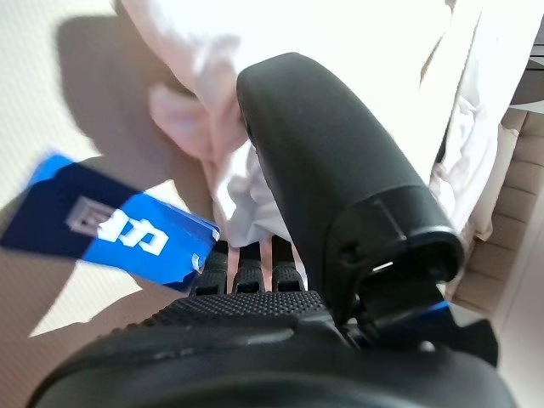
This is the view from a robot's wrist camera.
the point at (x=403, y=327) observed depth:
5.1 cm
